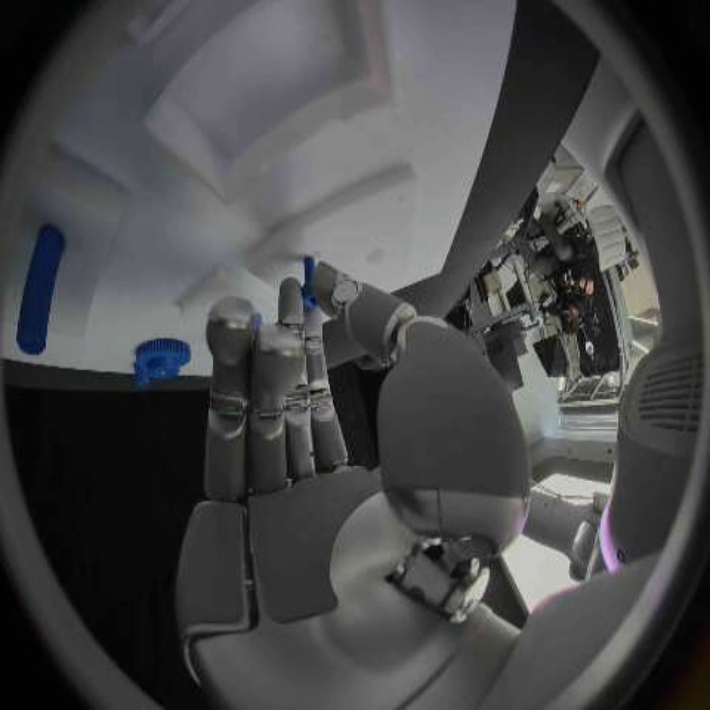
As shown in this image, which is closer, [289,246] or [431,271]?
[289,246]

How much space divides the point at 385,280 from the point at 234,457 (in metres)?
0.19

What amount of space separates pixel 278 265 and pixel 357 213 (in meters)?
0.06

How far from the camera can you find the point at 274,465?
0.08 metres

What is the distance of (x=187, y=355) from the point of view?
169 mm

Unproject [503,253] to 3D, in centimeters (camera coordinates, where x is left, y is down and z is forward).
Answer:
(-98.9, -51.7, 99.2)

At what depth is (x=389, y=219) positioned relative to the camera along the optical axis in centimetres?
12.1

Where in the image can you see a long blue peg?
(42,289)

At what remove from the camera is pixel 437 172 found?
0.311ft

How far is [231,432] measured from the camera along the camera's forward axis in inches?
2.79

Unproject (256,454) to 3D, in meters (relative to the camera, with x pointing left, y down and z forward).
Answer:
(0.039, 0.034, 0.075)

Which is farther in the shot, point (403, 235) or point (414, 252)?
point (414, 252)

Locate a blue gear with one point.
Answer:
(159, 360)

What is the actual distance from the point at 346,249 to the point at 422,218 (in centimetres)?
6.1

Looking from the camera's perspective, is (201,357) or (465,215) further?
(201,357)

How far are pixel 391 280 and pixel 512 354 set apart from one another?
1330 millimetres

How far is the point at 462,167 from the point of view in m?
0.09

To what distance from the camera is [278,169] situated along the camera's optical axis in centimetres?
7.1

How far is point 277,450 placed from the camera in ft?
0.26
